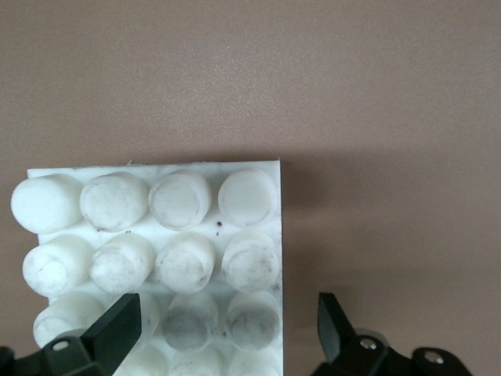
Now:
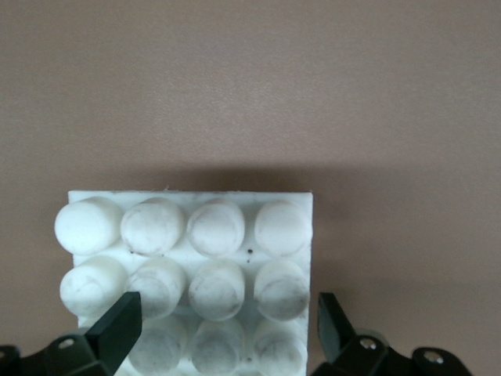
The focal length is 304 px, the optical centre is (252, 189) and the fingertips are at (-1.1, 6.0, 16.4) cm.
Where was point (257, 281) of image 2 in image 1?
[225, 253]
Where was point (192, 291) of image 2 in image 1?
[158, 265]
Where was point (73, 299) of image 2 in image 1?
[37, 279]
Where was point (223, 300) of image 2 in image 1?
[189, 272]
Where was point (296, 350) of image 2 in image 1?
[268, 321]
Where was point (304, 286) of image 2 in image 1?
[272, 255]
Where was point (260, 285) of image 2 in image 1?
[227, 256]
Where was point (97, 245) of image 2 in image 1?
[56, 222]
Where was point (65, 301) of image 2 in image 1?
[28, 280]
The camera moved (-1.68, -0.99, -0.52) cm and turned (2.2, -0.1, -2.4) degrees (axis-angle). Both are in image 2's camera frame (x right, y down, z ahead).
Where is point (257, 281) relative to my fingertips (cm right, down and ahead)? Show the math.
In image 1: (225, 253)
Lens distortion: small
With the camera's turn undone = (225, 253) rotated by (-2.2, 0.1, 2.4) degrees = (222, 264)
Shift in x = 222 - 257 = -35 px
Pixels from centre = 222 - 252 = -30 px
Depth = (focal length * move right - pixels from centre * move ahead) / shift = (304 * (-1.68) - (-30) * (-0.52)) / (-35) = (-510.72 - 15.6) / (-35) = -526.32 / (-35) = 15.0 cm
Right of the camera = (x - centre x) * depth / focal length = (257 - 252) * 15.0 / 304 = 0.2 cm
Down from the camera = (y - centre y) * depth / focal length = (281 - 189) * 15.0 / 304 = 4.5 cm
From the fingertips = (right, down, depth) - fingertips = (0.2, 4.5, 15.0) - (-1.1, 6.0, 16.4) = (1.3, -1.5, -1.4) cm
Between the fingers? maybe
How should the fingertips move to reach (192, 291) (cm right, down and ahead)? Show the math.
In image 1: (158, 265)
Lens distortion: small
With the camera's turn undone = (158, 265) rotated by (-2.2, 0.1, 2.4) degrees = (154, 273)
Shift in x = 154 - 192 = -38 px
Pixels from centre = 154 - 252 = -98 px
Depth = (focal length * move right - pixels from centre * move ahead) / shift = (304 * (-1.68) - (-98) * (-0.52)) / (-38) = (-510.72 - 50.96) / (-38) = -561.68 / (-38) = 14.8 cm
Right of the camera = (x - centre x) * depth / focal length = (192 - 252) * 14.8 / 304 = -2.9 cm
Down from the camera = (y - centre y) * depth / focal length = (291 - 189) * 14.8 / 304 = 5.0 cm
From the fingertips = (right, down, depth) - fingertips = (-2.9, 5.0, 14.8) - (-1.1, 6.0, 16.4) = (-1.8, -1.0, -1.6) cm
Between the fingers? maybe
